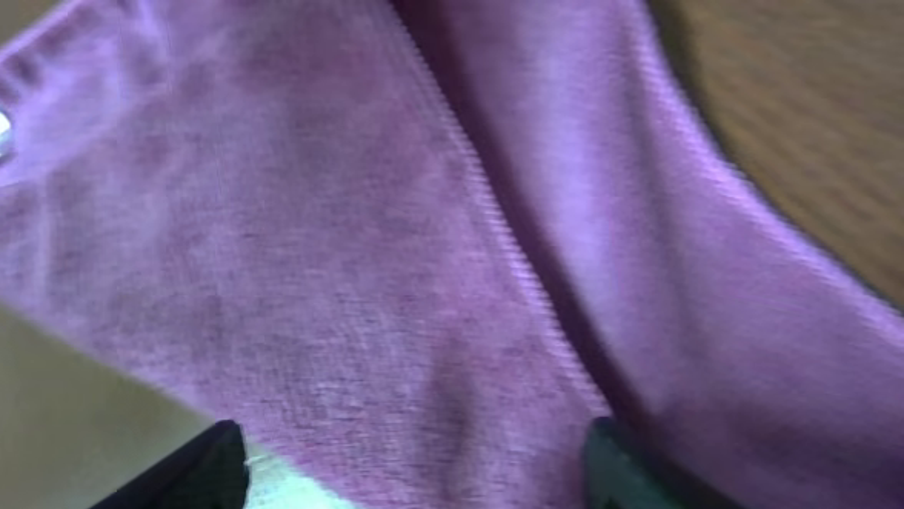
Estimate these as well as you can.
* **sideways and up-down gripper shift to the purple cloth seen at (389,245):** 0.2 in left; 0.6 in up
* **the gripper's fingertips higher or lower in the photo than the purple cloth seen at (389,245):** lower
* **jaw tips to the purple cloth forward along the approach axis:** 2.8 in
